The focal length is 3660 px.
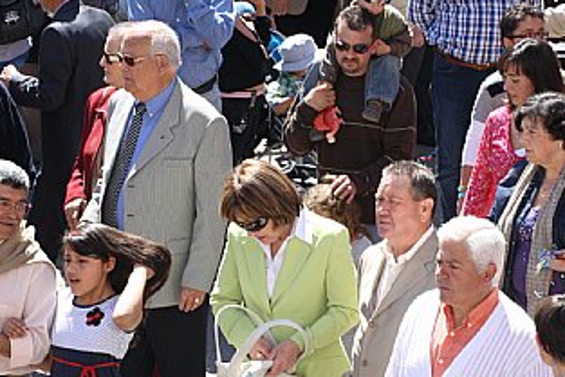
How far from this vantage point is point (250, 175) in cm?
1333

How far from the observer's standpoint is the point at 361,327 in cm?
1357

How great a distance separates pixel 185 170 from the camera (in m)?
15.0

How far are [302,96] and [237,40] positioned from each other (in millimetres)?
2259

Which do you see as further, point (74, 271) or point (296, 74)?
point (296, 74)

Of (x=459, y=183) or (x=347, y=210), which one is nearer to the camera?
(x=347, y=210)

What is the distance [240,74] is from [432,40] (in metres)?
1.24

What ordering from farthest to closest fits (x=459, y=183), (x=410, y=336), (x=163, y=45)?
1. (x=459, y=183)
2. (x=163, y=45)
3. (x=410, y=336)

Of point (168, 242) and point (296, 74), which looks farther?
point (296, 74)

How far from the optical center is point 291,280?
13.4 meters

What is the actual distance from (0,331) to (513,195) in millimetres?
2205

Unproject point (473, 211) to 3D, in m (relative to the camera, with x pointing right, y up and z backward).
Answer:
(0.81, -0.10, -15.57)

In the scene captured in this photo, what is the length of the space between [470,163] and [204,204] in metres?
2.19

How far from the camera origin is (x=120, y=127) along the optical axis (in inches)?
598

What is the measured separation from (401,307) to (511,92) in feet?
8.29

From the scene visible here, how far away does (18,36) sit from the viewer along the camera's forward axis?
65.6ft

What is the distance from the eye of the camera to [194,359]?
1548 cm

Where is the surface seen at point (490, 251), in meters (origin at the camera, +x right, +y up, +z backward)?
(0.69, -0.21, -12.16)

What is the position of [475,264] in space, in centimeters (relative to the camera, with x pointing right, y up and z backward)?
(64, -25, -1208)

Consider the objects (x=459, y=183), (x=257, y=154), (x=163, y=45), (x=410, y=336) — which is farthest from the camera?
(x=257, y=154)

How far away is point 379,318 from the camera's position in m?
13.3

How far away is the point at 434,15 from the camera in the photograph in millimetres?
19264

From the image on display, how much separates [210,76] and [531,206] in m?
4.91
